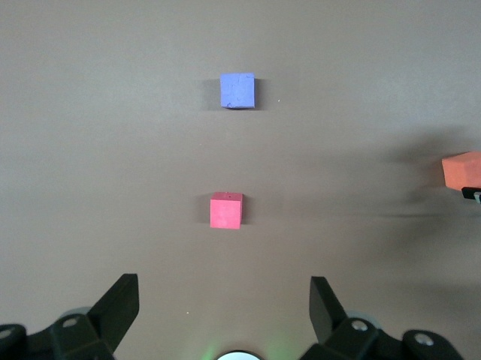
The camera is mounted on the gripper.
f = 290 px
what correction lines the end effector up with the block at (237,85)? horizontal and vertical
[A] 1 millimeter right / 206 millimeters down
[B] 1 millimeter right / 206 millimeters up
B
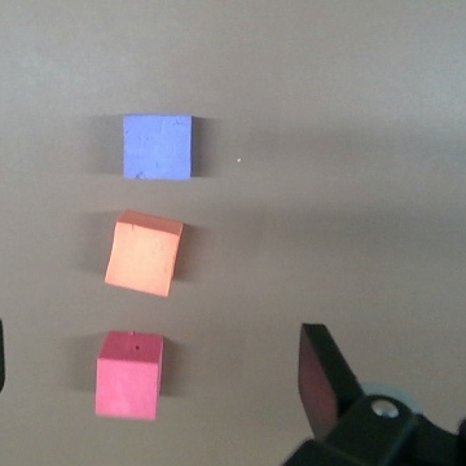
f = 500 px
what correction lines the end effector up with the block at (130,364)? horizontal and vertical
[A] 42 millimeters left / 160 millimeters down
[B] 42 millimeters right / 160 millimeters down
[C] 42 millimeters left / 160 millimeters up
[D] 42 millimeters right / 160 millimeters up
A
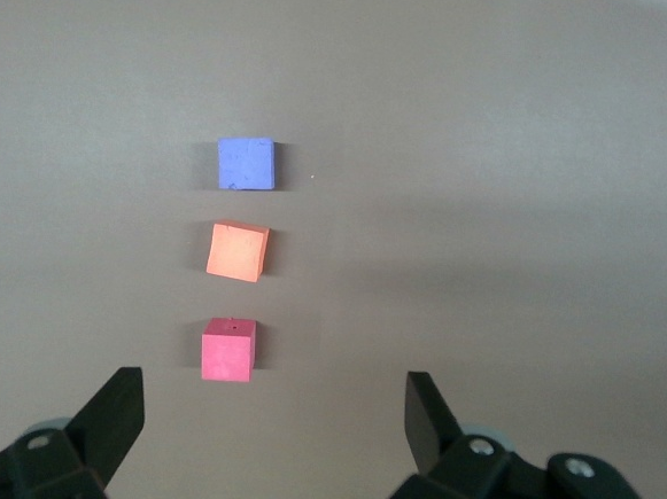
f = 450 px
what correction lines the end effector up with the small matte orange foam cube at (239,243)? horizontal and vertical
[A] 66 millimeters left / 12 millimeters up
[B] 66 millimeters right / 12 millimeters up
A
